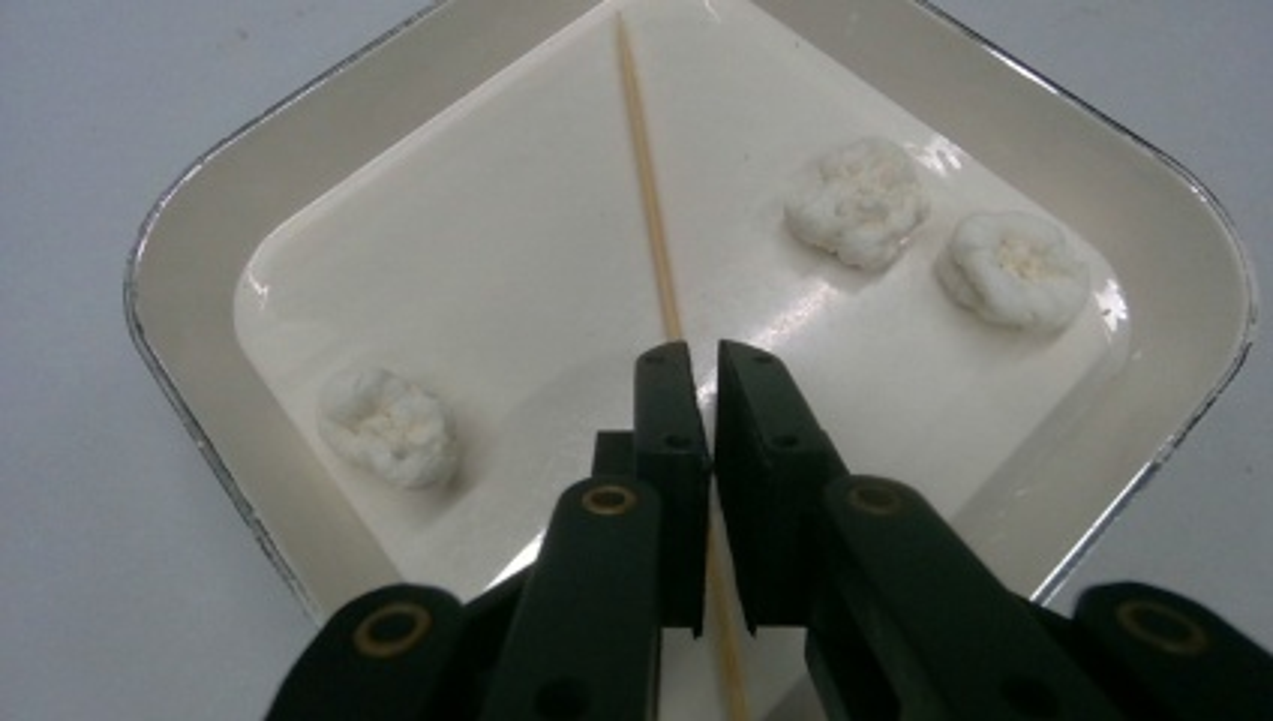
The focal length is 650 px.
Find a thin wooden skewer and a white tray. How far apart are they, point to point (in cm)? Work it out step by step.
Thin wooden skewer: pixel (728, 641), depth ≈ 10.0 cm
White tray: pixel (403, 232), depth ≈ 13.2 cm
Offset across the image ≈ 9.3 cm
Depth offset = 13.2 - 10.0 = 3.2 cm
Total distance = √(offset across the image² + depth offset²) = √(9.3² + 3.2²) = 9.8 cm
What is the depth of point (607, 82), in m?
0.14
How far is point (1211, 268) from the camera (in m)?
0.10
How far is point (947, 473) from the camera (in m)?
0.11
